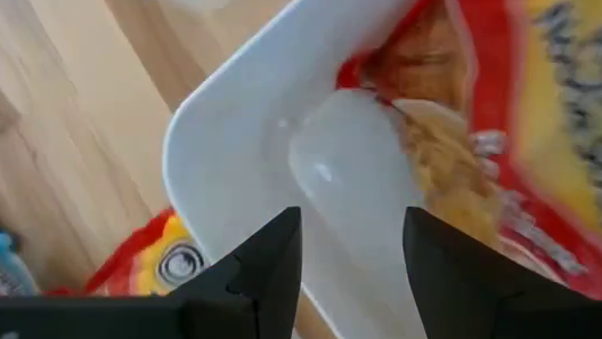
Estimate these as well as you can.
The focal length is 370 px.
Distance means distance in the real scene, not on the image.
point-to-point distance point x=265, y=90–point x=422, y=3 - 6.5 cm
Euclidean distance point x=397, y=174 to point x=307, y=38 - 7.5 cm
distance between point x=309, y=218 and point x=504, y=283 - 11.5 cm
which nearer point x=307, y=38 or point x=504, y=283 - point x=504, y=283
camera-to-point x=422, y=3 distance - 12.9 cm
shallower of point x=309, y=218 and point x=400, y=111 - point x=400, y=111
